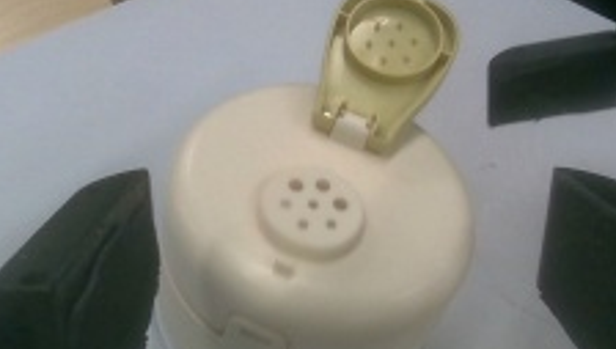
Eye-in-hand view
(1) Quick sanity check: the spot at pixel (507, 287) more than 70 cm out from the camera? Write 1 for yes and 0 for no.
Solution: 0
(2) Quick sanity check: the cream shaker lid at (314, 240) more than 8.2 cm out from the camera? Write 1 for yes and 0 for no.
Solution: 1
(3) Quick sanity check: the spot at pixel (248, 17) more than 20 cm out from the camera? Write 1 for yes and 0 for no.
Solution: 1
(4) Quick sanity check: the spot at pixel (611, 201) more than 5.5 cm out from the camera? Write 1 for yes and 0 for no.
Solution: 1
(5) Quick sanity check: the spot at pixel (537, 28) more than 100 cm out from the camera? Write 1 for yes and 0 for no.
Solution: 0
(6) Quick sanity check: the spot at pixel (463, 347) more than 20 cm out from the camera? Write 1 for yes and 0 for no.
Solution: 1
